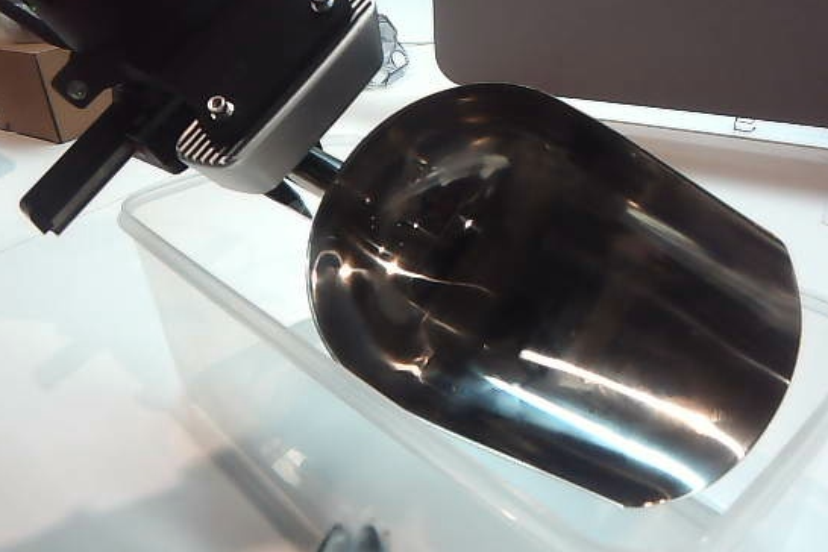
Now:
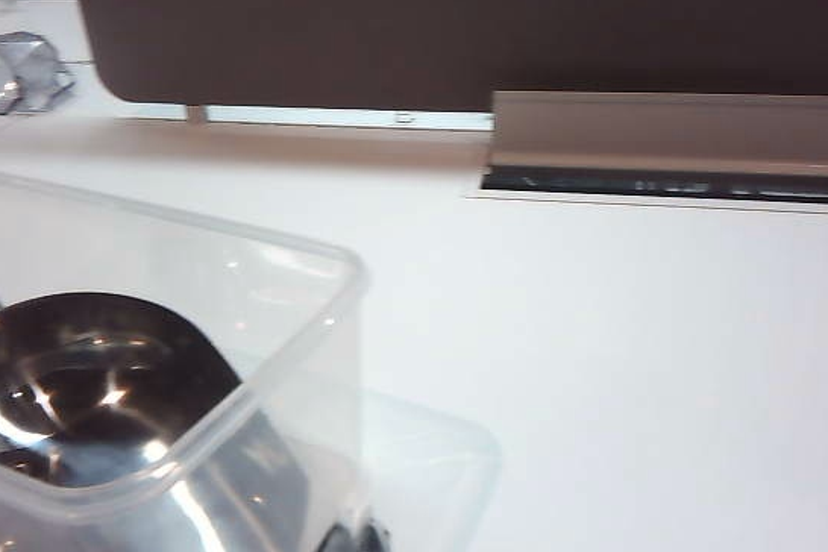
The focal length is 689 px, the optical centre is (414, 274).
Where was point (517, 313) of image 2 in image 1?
out of view
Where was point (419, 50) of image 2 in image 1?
[789, 55]
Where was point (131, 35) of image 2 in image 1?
[478, 21]
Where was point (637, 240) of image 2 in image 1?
out of view
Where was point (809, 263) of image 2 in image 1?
out of view
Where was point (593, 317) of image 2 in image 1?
out of view
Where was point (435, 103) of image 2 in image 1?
[795, 115]
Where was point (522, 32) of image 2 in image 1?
out of view
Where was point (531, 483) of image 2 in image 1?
out of view
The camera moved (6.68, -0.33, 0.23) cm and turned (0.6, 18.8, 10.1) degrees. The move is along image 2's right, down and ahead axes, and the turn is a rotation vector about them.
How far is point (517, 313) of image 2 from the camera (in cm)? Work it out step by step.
Match in image 1: out of view, so can't triangulate
Depth ≈ 40.5 cm
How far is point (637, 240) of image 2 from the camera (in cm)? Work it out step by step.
Match in image 1: out of view, so can't triangulate
Depth ≈ 47.4 cm
